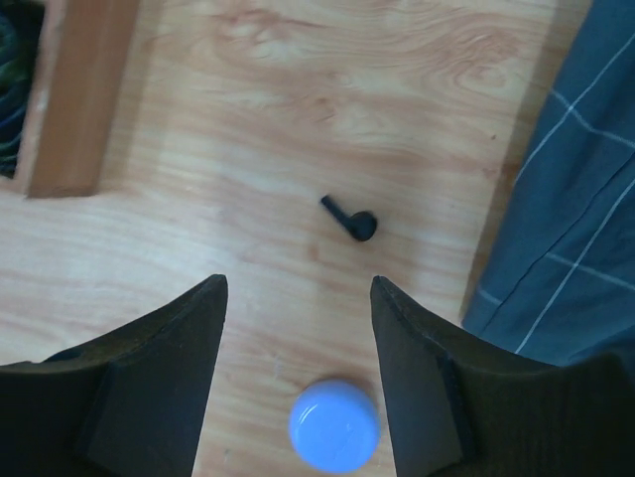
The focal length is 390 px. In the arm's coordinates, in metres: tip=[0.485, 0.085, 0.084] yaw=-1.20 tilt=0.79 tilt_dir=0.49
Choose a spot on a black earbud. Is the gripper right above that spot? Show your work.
Black earbud: at (360, 224)
Spot straight below the gripper: (316, 262)
Offset right in the image: about 0.024 m
Offset up in the image: about 0.022 m
Image right, in the arm's axes = (cos(yaw), sin(yaw)) = (cos(-1.20), sin(-1.20)) = (0.362, -0.932)
Image up, in the arm's axes = (-sin(yaw), cos(yaw)) = (0.932, 0.362)
Move = offset right * image right + offset up * image up = 0.024 * (0.362, -0.932) + 0.022 * (0.932, 0.362) = (0.029, -0.014) m
Target = tip + move = (0.485, 0.085) + (0.029, -0.014) = (0.514, 0.071) m
Distance to move = sqrt(0.029^2 + (-0.014)^2) = 0.032 m
Lined up (within 0.02 m)? 0.032 >= 0.02, so no
